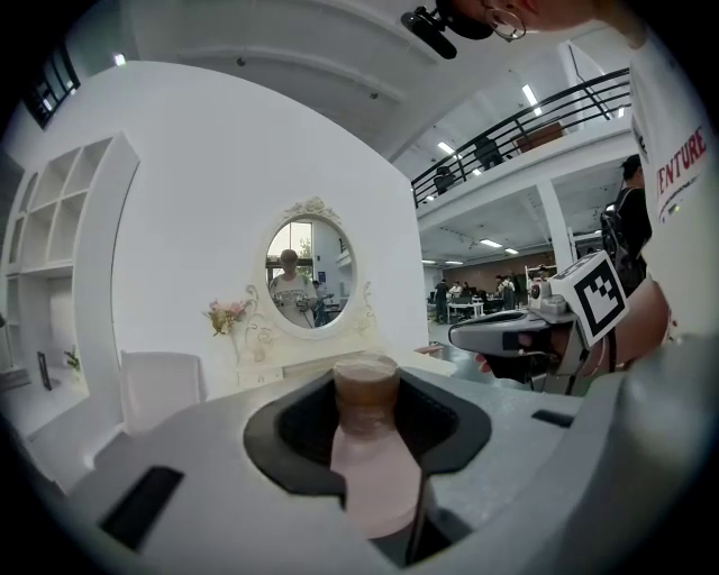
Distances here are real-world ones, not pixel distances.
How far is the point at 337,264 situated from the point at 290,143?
82.2cm

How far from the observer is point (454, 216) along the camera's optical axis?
305.7 centimetres

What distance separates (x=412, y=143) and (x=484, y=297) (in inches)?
221.07

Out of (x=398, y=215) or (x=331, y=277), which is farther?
(x=398, y=215)

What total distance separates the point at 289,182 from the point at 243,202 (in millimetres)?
266

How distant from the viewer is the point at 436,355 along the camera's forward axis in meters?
1.151

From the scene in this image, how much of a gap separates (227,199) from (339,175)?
65.7 centimetres

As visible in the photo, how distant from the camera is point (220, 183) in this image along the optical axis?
0.627 metres

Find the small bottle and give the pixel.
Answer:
(366, 449)

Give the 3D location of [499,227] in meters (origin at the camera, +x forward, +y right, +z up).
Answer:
(3.621, 3.654, 1.559)

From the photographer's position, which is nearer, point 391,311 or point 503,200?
point 391,311

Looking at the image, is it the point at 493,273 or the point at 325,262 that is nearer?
the point at 325,262

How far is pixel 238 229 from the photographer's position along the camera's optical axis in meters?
0.668

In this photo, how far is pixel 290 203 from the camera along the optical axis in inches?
30.95

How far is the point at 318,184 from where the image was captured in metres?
0.870

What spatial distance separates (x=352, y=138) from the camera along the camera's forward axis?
3.489 feet

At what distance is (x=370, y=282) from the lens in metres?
0.970

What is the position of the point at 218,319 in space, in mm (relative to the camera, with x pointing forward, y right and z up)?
(552, -567, -133)
